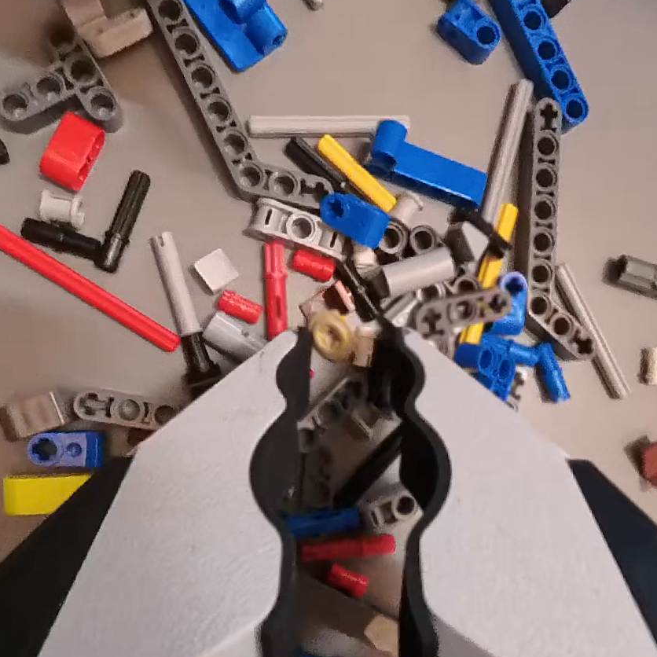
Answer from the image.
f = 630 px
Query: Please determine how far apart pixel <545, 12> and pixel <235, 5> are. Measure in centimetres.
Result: My estimate is 7.7 centimetres.
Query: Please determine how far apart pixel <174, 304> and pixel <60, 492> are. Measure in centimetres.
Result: My estimate is 4.8 centimetres.
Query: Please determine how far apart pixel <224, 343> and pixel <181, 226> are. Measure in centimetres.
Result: My estimate is 3.0 centimetres.
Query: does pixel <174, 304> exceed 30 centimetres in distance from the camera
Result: no
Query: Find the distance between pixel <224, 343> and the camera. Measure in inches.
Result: Its depth is about 5.8 inches.
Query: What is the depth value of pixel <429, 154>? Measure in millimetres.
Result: The depth is 158 millimetres.
